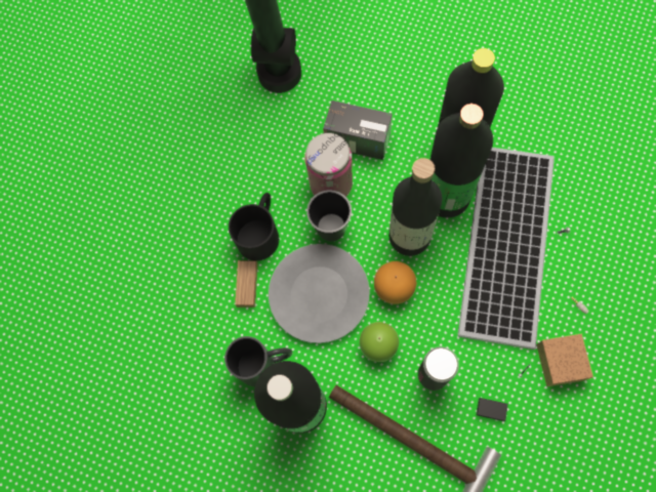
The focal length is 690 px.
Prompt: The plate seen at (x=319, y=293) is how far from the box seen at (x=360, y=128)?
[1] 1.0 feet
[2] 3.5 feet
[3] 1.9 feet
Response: 1

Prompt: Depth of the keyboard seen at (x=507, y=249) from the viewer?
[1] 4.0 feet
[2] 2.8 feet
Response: 1

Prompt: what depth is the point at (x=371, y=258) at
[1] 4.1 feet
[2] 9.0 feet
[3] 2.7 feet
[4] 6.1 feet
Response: 1

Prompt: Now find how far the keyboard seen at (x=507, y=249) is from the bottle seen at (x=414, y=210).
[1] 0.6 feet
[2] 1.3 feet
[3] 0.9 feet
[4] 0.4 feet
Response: 3

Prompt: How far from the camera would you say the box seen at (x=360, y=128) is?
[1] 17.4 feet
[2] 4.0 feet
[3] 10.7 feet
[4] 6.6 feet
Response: 2

